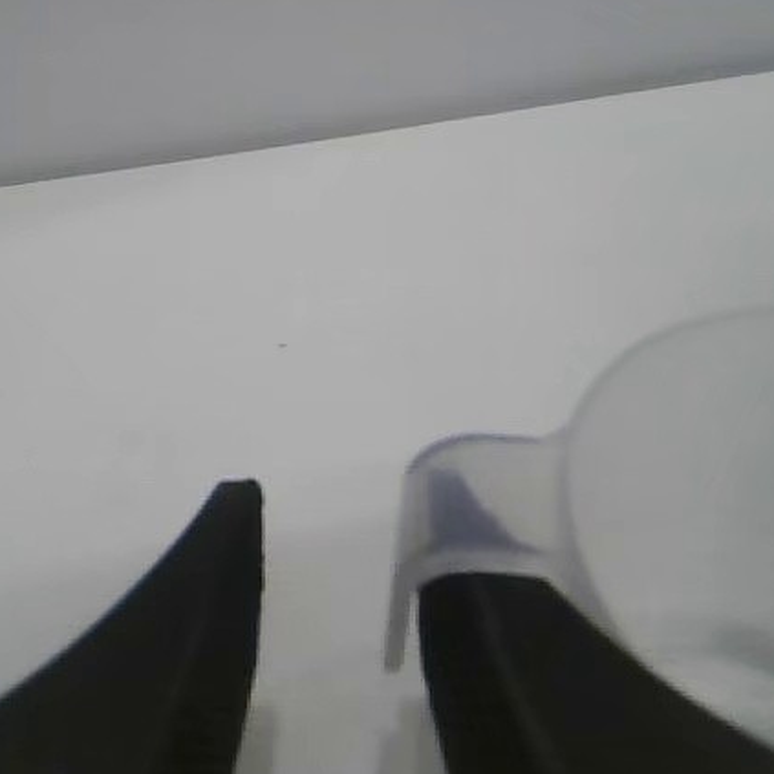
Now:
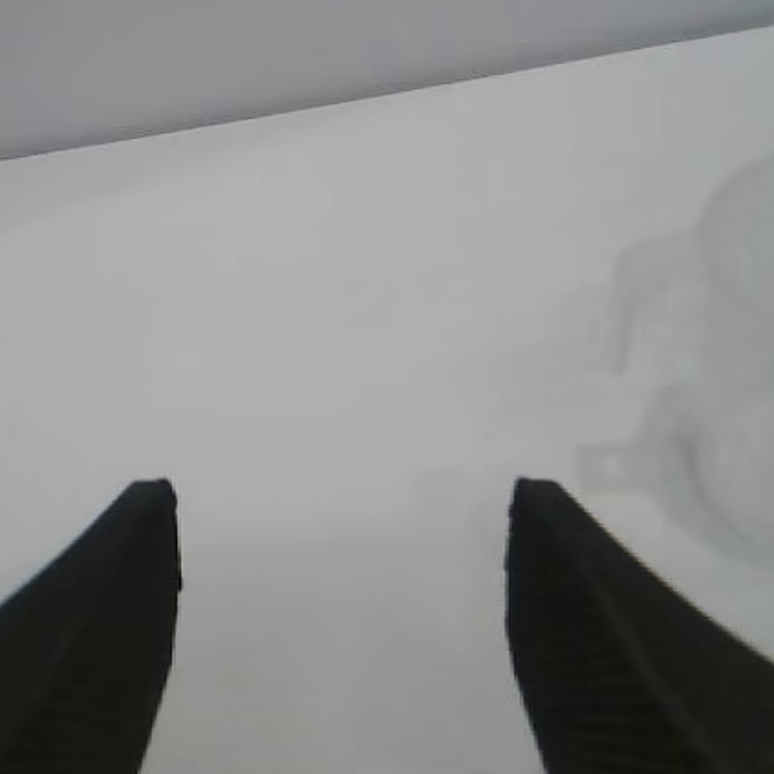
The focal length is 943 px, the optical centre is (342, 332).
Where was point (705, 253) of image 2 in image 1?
[614, 397]
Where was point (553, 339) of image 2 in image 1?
[393, 536]
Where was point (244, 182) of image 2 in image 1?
[6, 268]
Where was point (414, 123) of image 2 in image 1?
[245, 193]
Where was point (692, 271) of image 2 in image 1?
[596, 427]
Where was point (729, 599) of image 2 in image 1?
out of view
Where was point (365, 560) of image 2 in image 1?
out of view
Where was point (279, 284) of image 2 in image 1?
[14, 429]
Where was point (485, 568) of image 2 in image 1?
out of view
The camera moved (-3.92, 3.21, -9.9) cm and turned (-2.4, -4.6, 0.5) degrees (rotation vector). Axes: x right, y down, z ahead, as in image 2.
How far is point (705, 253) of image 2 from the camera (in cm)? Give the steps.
Same point in image 1: (614, 397)
Lens distortion: small
With the camera's turn undone = (614, 397) rotated by (2.4, 4.6, -0.5) degrees = (698, 356)
Shift in y = 356 - 253 = 103 px
Pixels from centre = 356 - 332 = 24 px
Depth = (focal length × move down - pixels from centre × move ahead) / shift = (943 × 3.21 - 24 × (-9.9)) / 103 = (3027.03 - (-237.6)) / 103 = 3264.63 / 103 = 31.7 cm
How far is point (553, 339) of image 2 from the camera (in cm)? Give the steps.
Same point in image 1: (393, 536)
Lens distortion: small
With the camera's turn undone = (393, 536) rotated by (2.4, 4.6, -0.5) degrees = (470, 496)
Shift in y = 496 - 339 = 157 px
Pixels from centre = 496 - 332 = 164 px
Depth = (focal length × move down - pixels from centre × move ahead) / shift = (943 × 3.21 - 164 × (-9.9)) / 157 = (3027.03 - (-1623.6)) / 157 = 4650.63 / 157 = 29.6 cm
